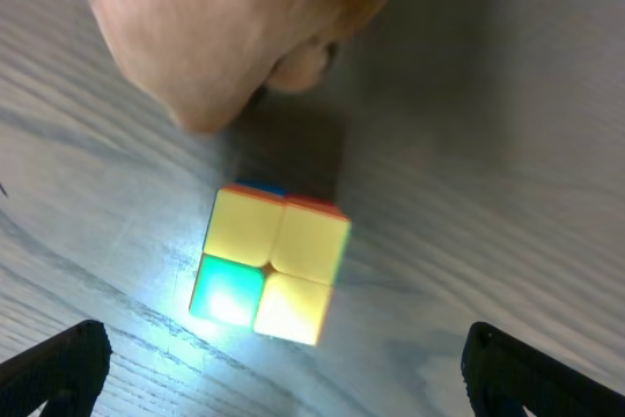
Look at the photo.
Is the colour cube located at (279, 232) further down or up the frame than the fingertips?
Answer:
up
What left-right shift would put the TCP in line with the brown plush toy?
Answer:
left: 2.3cm
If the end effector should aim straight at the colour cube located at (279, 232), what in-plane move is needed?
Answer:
right: 0.0cm, up: 0.6cm
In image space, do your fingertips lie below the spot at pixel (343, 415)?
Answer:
nope
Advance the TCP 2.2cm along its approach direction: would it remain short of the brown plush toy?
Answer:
yep
